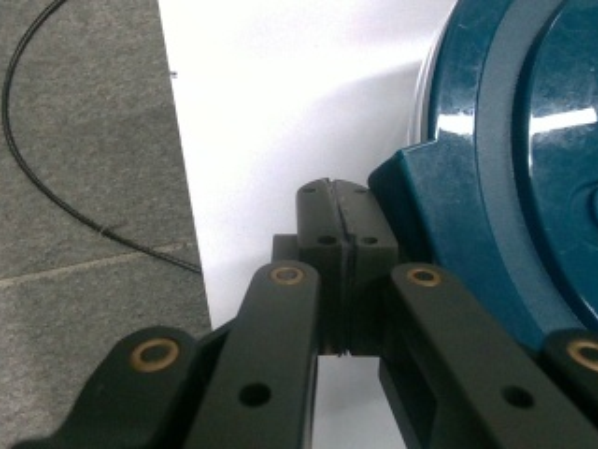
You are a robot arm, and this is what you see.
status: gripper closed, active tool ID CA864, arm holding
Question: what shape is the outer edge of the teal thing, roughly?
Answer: Rounded, like a circle

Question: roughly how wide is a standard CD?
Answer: A standard CD is about 12 cm across.

Question: Find the distance between the spot at pixel 408,287 and the teal container @ 563,188.
Answer: 2.1 in.

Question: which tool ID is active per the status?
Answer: The active tool ID is CA864.

Question: Which object lies further away from the lens, the spot at pixel 322,427 or the teal container @ 563,188?
Answer: The spot at pixel 322,427.

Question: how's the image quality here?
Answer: A bit soft and grainy

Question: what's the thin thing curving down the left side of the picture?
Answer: It's a black cable lying on the grey floor.

